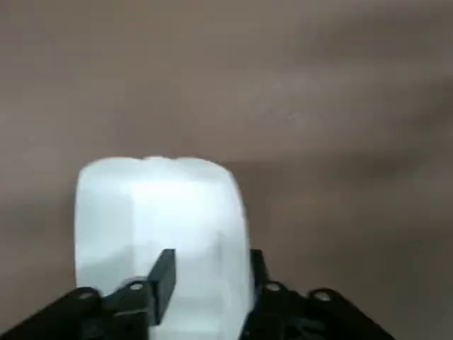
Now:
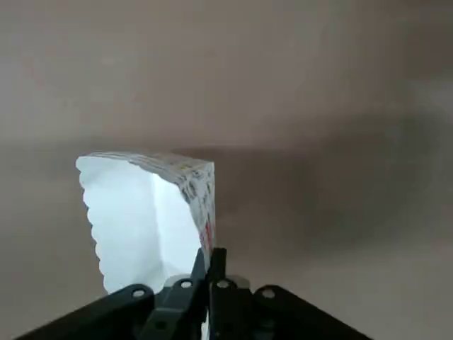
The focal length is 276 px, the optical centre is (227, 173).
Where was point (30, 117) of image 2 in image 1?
out of view
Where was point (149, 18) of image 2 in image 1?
[29, 77]
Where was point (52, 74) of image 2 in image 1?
out of view
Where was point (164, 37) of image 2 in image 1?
[45, 94]
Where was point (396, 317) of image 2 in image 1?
out of view
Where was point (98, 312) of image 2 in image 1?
on the gripper
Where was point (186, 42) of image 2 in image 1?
[68, 98]
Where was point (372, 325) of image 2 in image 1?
out of view
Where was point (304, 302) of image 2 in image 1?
on the gripper
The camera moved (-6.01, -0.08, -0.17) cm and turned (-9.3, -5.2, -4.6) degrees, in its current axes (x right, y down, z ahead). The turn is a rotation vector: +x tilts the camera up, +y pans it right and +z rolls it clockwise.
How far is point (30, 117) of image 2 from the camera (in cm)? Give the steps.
In image 1: out of view, so can't triangulate
Estimated depth: about 20.2 cm
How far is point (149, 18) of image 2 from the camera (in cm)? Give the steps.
In image 1: (29, 77)
Lens distortion: small
Without the rotation = (29, 77) rotated by (9.3, 5.2, 4.6) degrees = (62, 16)
Shift in x = 62 - 149 = -87 px
Pixels from centre = 62 - 227 = -165 px
Depth = (focal length * move right - pixels from centre * move ahead) / shift = (276 * (-6.01) - (-165) * (-0.17)) / (-87) = (-1658.76 - 28.05) / (-87) = -1686.81 / (-87) = 19.4 cm
